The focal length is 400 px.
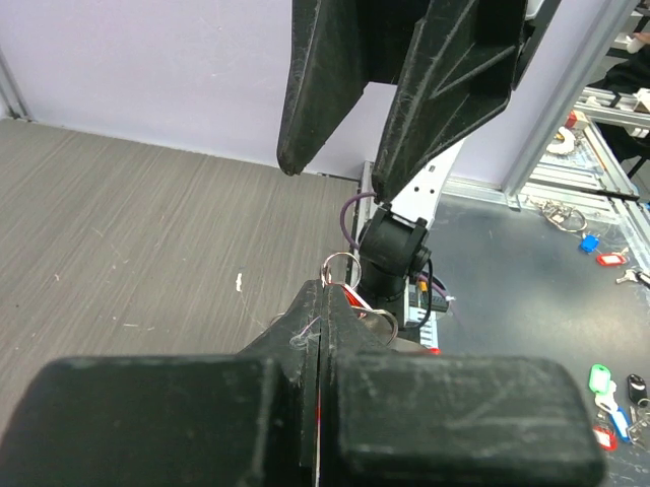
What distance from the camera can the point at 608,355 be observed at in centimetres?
55.6

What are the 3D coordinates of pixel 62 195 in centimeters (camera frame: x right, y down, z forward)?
(-42.9, -8.1, 64.4)

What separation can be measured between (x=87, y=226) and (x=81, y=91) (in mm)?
325

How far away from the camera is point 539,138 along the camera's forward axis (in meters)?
0.697

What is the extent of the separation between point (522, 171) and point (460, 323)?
0.357 metres

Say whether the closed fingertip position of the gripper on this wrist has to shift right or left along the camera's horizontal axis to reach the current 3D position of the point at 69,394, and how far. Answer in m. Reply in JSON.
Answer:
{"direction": "left", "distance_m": 0.019}

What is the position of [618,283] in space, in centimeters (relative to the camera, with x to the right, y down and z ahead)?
(48.8, 6.4, 65.5)

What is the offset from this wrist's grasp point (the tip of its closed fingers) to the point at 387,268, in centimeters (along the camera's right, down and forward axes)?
(7.9, 1.2, 34.2)

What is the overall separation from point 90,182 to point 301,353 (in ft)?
2.367

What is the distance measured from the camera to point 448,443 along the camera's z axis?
1.19 inches

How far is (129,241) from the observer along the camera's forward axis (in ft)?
1.955

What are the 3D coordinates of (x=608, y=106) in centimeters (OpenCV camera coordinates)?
(77.7, -38.1, 107.6)

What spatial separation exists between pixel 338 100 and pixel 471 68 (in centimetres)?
5.3

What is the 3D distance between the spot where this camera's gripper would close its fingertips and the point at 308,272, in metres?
0.448

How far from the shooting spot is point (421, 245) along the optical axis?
0.487 metres

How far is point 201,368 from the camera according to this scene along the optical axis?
34 millimetres

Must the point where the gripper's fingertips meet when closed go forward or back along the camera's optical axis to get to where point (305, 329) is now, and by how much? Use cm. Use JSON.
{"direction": "back", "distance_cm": 5.1}

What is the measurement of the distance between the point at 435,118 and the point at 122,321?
0.493 meters

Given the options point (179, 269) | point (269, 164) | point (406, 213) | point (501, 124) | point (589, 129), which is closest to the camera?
point (406, 213)

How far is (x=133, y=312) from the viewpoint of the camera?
0.517m

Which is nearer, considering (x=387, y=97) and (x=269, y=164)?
(x=387, y=97)

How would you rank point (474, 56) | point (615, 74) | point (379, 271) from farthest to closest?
point (615, 74) > point (379, 271) > point (474, 56)

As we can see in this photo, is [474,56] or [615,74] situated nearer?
[474,56]

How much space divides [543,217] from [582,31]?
1.031ft

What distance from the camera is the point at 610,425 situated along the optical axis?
0.483 metres

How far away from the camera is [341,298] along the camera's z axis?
126 mm

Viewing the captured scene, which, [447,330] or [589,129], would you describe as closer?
[447,330]
